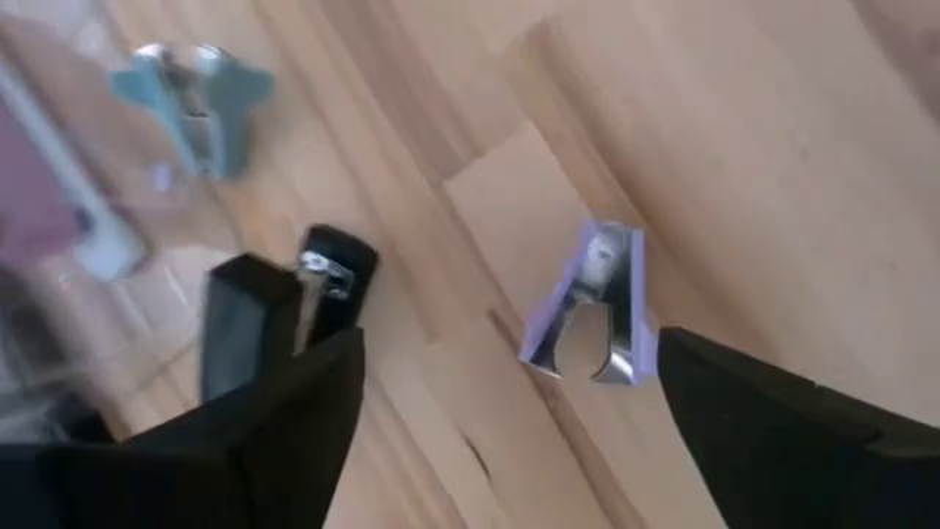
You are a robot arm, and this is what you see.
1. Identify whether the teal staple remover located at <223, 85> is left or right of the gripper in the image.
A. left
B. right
A
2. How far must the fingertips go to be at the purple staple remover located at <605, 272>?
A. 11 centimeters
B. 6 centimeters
B
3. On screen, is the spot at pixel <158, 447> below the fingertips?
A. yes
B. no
A
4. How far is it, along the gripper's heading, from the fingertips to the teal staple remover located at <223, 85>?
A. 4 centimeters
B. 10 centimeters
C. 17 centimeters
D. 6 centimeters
B
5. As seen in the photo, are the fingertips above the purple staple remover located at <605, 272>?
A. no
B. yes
A
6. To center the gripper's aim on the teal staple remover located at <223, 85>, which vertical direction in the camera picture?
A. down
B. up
B
